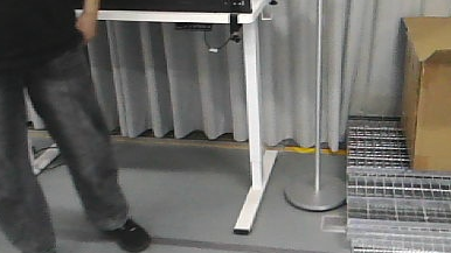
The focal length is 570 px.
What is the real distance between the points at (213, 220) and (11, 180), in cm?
74.6
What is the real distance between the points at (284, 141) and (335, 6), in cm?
71.9
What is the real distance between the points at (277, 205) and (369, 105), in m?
0.787
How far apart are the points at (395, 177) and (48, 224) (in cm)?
129.8
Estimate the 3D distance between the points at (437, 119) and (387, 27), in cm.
67.2
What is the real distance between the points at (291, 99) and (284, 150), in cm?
26.3
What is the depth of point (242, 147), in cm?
285.6
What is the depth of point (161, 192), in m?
2.464
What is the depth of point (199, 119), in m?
2.881
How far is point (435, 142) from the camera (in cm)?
215.0
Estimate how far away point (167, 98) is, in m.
2.861
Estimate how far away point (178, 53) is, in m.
2.702
